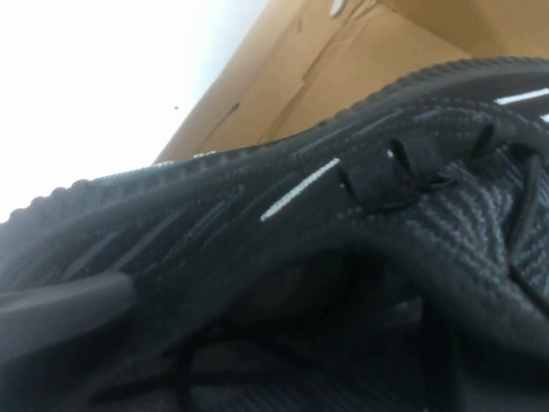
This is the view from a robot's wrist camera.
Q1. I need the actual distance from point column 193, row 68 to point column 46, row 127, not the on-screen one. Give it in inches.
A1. 5.2

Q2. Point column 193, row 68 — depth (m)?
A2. 0.421

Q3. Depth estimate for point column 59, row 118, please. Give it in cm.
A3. 43.2

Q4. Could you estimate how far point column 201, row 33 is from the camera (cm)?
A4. 42.5

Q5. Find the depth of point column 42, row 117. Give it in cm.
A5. 43.5

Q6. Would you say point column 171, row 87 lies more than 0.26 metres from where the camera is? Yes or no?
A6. yes

